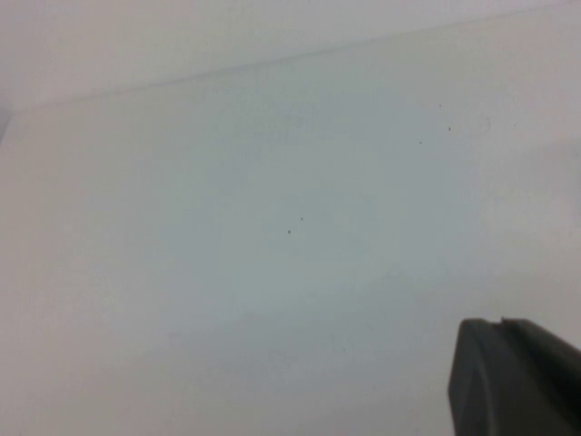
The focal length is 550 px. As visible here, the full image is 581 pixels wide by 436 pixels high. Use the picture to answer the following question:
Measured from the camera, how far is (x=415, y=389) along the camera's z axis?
11.06 inches

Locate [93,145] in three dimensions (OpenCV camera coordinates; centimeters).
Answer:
(-18.5, -7.2, 51.4)

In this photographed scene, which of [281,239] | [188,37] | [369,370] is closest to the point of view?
[369,370]

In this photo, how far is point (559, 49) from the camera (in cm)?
51.3

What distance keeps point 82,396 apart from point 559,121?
38.7cm

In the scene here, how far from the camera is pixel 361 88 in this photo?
1.700 ft

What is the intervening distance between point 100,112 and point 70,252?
0.687 ft

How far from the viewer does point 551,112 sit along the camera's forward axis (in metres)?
0.440

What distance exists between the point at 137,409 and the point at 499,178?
279 mm

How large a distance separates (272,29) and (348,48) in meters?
0.085

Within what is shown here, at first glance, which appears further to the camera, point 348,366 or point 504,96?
point 504,96

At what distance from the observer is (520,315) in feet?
0.995

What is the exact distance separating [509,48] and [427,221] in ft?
0.843

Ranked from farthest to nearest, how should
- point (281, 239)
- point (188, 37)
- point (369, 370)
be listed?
point (188, 37) > point (281, 239) > point (369, 370)

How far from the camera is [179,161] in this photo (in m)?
0.473

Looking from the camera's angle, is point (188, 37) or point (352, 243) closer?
point (352, 243)

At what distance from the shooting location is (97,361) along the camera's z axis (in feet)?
1.069

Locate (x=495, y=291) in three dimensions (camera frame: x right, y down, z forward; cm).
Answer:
(11.6, 3.9, 31.8)

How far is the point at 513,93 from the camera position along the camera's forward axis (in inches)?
18.53

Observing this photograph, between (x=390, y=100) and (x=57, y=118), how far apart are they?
334mm

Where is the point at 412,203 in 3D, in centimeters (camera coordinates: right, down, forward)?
(8.3, -1.4, 38.5)

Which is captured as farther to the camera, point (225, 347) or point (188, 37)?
point (188, 37)

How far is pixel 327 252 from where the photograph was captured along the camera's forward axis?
36.3 centimetres
